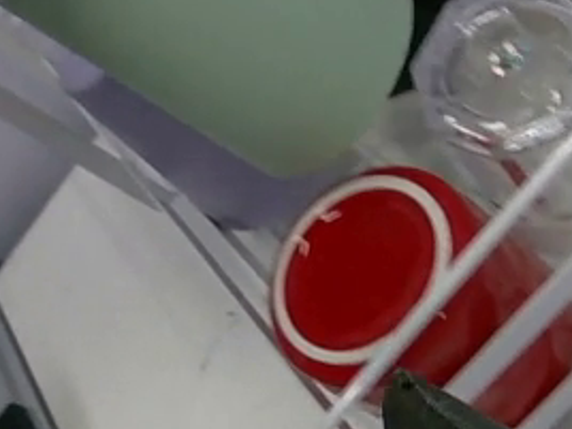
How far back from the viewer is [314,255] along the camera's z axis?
0.31 m

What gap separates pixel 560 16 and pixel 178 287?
32.5cm

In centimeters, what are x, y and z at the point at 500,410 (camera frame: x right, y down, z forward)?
(7.5, 7.0, 30.4)

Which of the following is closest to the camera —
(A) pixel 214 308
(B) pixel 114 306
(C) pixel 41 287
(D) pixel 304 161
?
(D) pixel 304 161

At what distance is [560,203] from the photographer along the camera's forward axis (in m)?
0.30

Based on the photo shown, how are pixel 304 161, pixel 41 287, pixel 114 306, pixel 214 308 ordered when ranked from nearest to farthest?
pixel 304 161
pixel 214 308
pixel 114 306
pixel 41 287

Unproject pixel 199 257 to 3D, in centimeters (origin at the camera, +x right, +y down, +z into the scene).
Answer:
(-5.7, 2.8, 54.8)

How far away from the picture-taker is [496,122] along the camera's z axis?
0.29 m

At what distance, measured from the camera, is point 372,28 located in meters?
0.28

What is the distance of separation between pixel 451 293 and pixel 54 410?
396mm

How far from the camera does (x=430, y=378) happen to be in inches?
10.86

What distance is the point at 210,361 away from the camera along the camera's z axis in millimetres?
501

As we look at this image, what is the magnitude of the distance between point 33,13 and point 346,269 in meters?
0.14

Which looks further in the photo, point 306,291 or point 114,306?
point 114,306

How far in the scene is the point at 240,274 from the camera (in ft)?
1.69

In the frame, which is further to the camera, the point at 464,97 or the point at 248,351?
the point at 248,351

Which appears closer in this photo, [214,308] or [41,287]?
[214,308]

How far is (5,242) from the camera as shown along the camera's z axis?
74.0cm

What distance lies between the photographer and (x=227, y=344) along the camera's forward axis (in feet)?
1.63

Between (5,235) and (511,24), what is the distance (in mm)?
556

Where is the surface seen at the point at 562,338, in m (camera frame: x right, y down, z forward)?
(0.097, 0.045, 0.311)

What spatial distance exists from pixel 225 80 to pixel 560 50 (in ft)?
0.35

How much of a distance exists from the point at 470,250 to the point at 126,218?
1.311 ft
